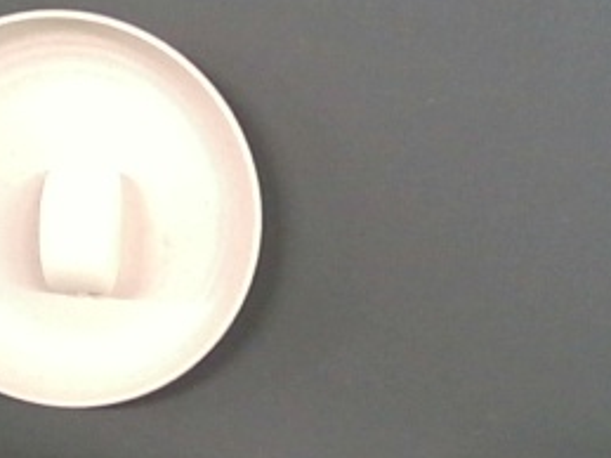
What depth does the camera see the bun at (81, 232) at?
0.413 m
Calculate the distance from the bun at (81, 232) to the surface at (274, 180).
0.101 m
Along the viewing direction, how far away is the surface at (274, 180)?
0.457 m
The surface at (555, 284) from the surface at (357, 168), distance?
0.113 m
How far apart are the surface at (347, 74) and the surface at (484, 204) in real space, point to point?
0.092 m
Tell me if the surface at (503, 374) is nearer to the camera than 1.1 m.
yes
does the surface at (357, 168) sit further than 0.29 m away from the lens
yes
how far is the surface at (317, 407) from the surface at (503, 374) in real life
0.096 m
